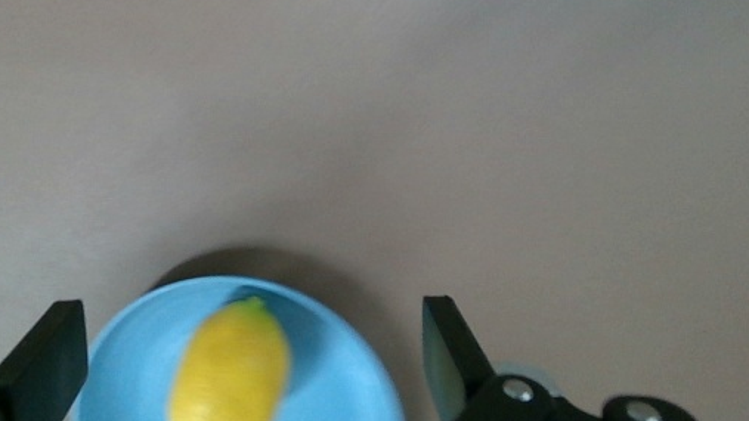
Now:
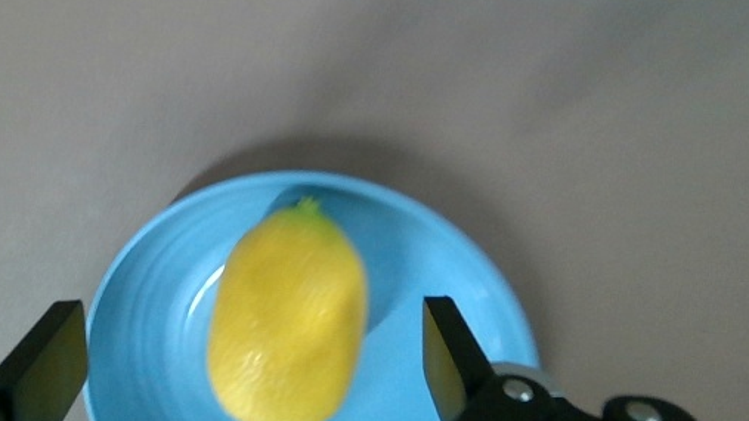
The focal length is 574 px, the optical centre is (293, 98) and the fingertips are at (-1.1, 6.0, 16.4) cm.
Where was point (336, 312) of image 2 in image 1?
[264, 384]
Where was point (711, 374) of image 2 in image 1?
out of view
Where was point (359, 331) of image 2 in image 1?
[279, 398]
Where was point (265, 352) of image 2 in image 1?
[210, 406]
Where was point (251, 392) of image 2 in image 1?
out of view
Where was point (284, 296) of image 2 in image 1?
[230, 368]
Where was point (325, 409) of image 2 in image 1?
out of view
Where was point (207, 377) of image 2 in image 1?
[167, 416]
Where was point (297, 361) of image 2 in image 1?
[232, 415]
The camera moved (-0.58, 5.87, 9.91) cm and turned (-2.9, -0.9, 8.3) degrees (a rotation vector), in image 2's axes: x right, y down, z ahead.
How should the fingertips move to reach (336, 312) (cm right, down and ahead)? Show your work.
In image 1: (264, 384)
Lens distortion: small, but the point shifts too little to triangulate reliably
Depth by eye ~ 21.5 cm
Right of the camera = (x - centre x) * depth / focal length = (336 - 293) * 21.5 / 574 = 1.6 cm
Down from the camera = (y - centre y) * depth / focal length = (312 - 98) * 21.5 / 574 = 8.0 cm
Offset = (right, down, depth) - fingertips = (1.6, 8.0, 21.5) - (-1.1, 6.0, 16.4) = (2.7, 2.0, 5.1) cm
Between the fingers? no
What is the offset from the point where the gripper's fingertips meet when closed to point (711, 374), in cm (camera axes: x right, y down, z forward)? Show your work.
In image 1: out of view, so can't triangulate
Depth by eye ~ 24.8 cm
Right of the camera ~ 18.3 cm
Down from the camera ~ 12.1 cm
Offset = (right, down, depth) - fingertips = (18.3, 12.1, 24.8) - (-1.1, 6.0, 16.4) = (19.4, 6.1, 8.4) cm
Between the fingers? no
